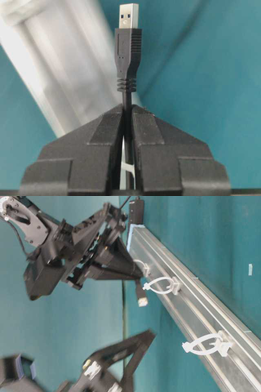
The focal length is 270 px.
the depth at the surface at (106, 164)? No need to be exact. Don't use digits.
Nine centimetres.
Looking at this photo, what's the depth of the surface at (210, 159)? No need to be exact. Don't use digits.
Eight centimetres.
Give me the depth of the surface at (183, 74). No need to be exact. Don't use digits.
Twenty-four centimetres.
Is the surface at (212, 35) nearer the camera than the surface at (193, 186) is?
No.
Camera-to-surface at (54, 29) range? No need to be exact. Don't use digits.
Seventeen centimetres.
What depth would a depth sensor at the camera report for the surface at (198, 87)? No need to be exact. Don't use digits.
Twenty-five centimetres.
